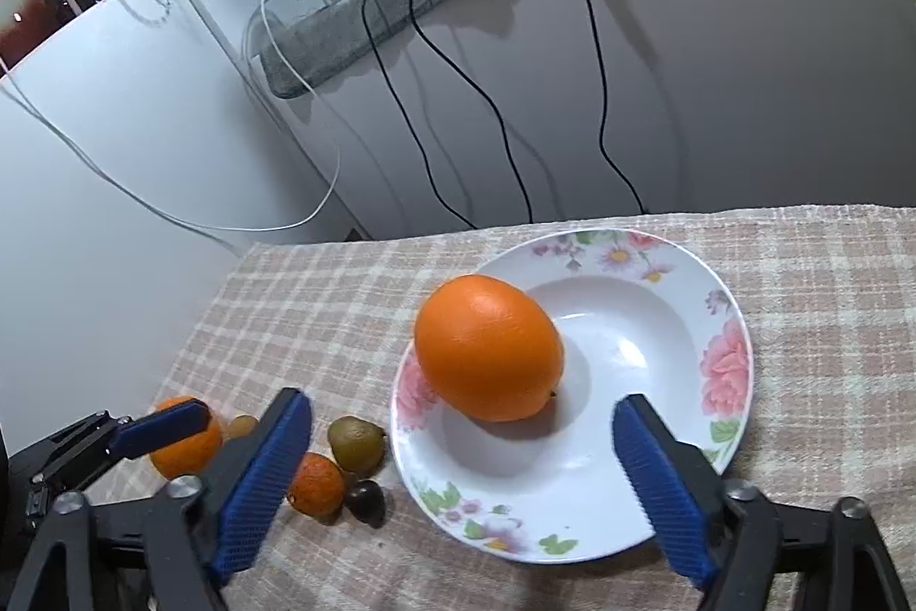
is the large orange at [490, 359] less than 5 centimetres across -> No
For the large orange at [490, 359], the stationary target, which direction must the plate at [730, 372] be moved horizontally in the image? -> Left
